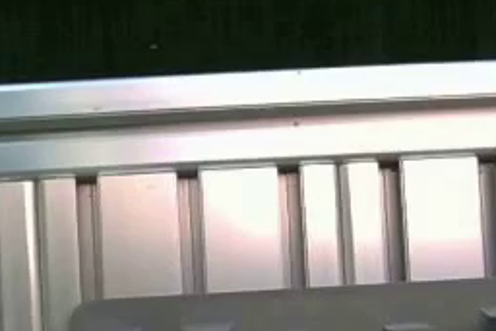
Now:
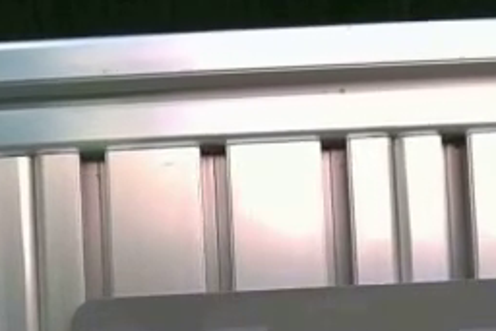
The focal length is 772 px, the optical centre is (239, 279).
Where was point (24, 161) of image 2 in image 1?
[28, 185]
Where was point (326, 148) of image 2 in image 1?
[282, 171]
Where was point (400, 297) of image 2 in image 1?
[342, 297]
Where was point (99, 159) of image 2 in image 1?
[92, 182]
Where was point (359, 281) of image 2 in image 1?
[310, 284]
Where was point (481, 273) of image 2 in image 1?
[412, 276]
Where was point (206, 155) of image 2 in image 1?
[182, 179]
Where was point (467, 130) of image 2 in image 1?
[400, 157]
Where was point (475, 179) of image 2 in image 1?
[407, 198]
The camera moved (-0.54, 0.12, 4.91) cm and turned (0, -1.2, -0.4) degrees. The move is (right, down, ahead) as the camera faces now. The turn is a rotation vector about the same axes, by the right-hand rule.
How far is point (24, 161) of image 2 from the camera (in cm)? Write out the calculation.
In image 1: (28, 185)
Lens distortion: small
With the camera's turn undone = (28, 185) rotated by (0, 1.2, 0.4) degrees = (46, 184)
Parallax in y = 184 − 161 = 23 px
Pixels from centre = 184 − 279 = -95 px
Depth = (focal length × move down − pixels from centre × move ahead) ÷ parallax = (772 × 0.12 − (-95) × 4.91) ÷ 23 = (92.64 − (-466.45)) ÷ 23 = 559.09 ÷ 23 = 24.3 cm
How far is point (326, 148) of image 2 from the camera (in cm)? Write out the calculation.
In image 1: (282, 171)
Lens distortion: small
With the camera's turn undone = (282, 171) rotated by (0, 1.2, 0.4) degrees = (299, 171)
Parallax in x = 299 − 326 = -27 px
Pixels from centre = 299 − 239 = 60 px
Depth = (focal length × move right − pixels from centre × move ahead) ÷ parallax = (772 × (-0.54) − 60 × 4.91) ÷ (-27) = (-416.88 − 294.6) ÷ (-27) = -711.48 ÷ (-27) = 26.4 cm
